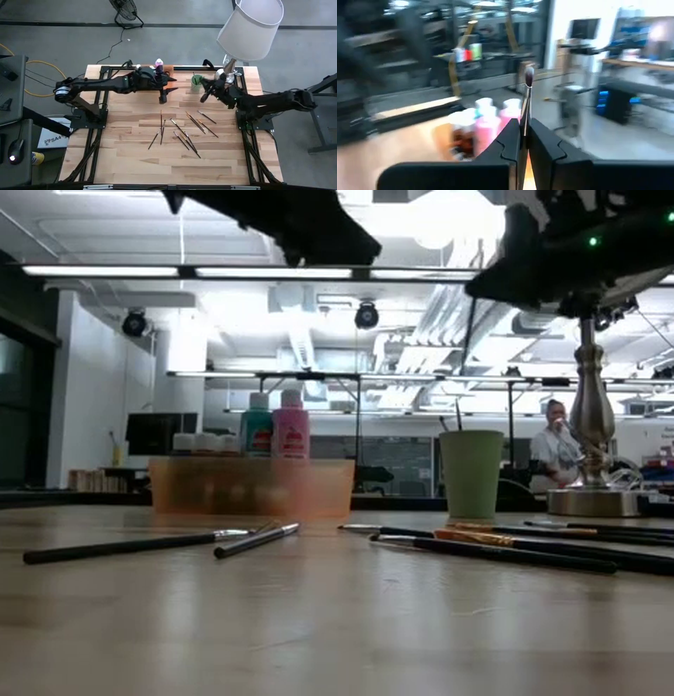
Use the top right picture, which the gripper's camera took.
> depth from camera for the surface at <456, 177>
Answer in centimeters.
about 3.5 cm
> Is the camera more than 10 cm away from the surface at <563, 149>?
nope
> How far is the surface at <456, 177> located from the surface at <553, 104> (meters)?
about 3.086 m
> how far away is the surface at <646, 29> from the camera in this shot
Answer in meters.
about 2.779 m
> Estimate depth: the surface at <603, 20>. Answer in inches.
about 117.6 in
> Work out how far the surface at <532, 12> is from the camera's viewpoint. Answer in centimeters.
about 437.1 cm
